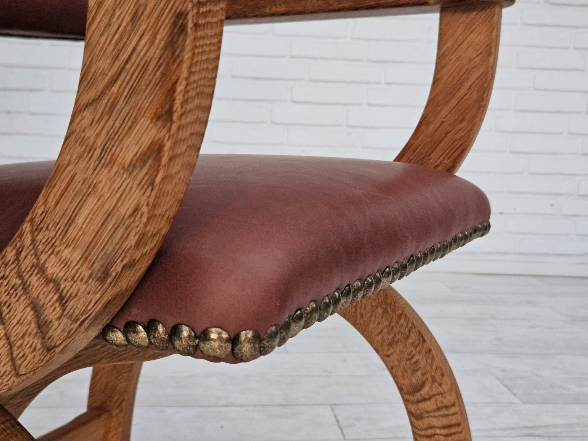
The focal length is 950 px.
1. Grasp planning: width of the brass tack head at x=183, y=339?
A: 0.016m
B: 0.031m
A
